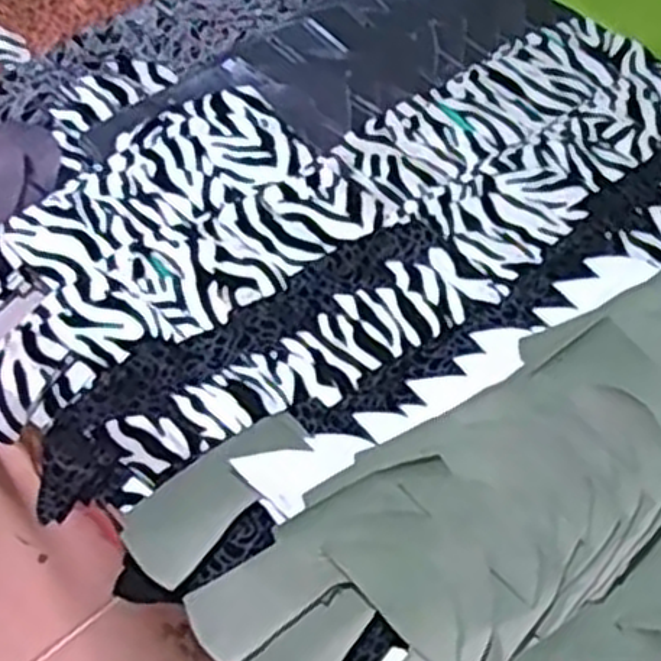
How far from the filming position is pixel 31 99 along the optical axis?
2.855 feet

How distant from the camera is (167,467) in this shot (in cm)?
64.4

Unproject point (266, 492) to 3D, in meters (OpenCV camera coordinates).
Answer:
(-0.038, 0.101, 0.623)

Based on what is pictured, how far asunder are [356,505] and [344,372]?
4.22 inches

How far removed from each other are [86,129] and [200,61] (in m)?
0.12

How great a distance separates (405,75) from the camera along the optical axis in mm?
863

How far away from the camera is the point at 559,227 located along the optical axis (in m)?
0.76

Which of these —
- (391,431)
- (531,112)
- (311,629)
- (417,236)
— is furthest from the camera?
(531,112)

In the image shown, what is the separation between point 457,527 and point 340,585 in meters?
0.08

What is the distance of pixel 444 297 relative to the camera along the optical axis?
0.72 meters

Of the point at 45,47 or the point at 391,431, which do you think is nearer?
the point at 391,431

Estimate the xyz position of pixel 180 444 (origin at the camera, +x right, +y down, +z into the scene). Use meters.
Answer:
(-0.096, 0.074, 0.652)

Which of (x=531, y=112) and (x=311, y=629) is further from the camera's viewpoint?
(x=531, y=112)

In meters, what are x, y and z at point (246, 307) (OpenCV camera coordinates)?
(-0.059, -0.016, 0.724)

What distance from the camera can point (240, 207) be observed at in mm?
777

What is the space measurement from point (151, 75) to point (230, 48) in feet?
0.24

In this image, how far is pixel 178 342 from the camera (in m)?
0.70

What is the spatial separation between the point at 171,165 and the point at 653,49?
453 mm

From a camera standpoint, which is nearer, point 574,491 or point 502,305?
point 574,491

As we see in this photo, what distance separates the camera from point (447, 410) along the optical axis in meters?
0.67

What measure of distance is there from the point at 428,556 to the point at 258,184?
337mm

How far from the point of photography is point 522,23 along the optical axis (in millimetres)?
921

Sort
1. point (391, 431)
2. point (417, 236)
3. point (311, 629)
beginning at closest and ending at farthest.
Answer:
point (311, 629), point (391, 431), point (417, 236)
